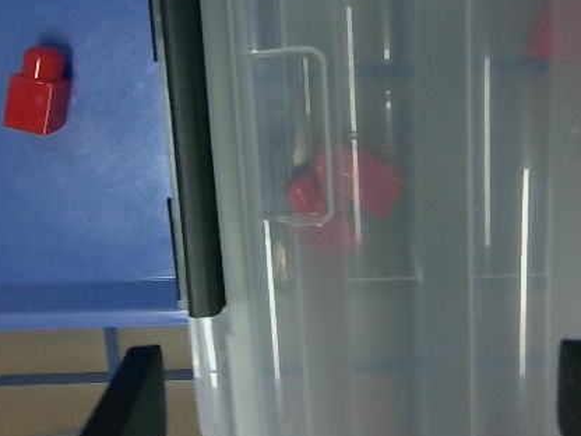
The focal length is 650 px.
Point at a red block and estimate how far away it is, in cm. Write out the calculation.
Pixel: (38, 97)
Edge pixels: (32, 133), (44, 48)
Size in the image = √((44 - 32)² + (133 - 48)²) = 86 px
Actual size ≈ 5.9 cm
Depth = focal length × actual size / size in the image = 650 × 5.9 / 86 = 44.6 cm
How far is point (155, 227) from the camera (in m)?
0.49
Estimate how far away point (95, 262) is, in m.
0.49
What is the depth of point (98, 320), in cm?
48.3
